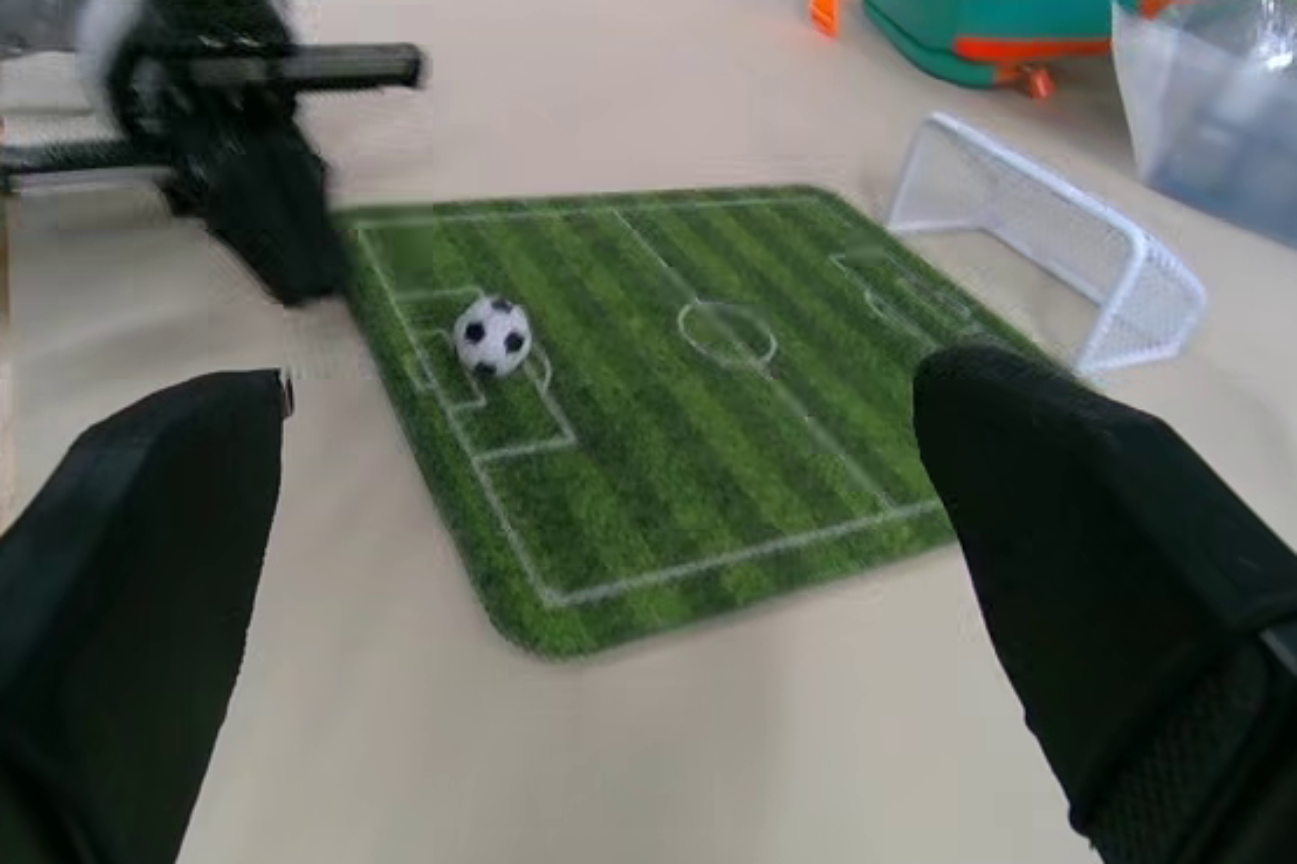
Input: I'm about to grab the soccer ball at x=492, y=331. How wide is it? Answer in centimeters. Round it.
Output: Somewhere near 2 centimetres.
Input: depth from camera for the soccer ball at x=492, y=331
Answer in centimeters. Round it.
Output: Around 26 centimetres.
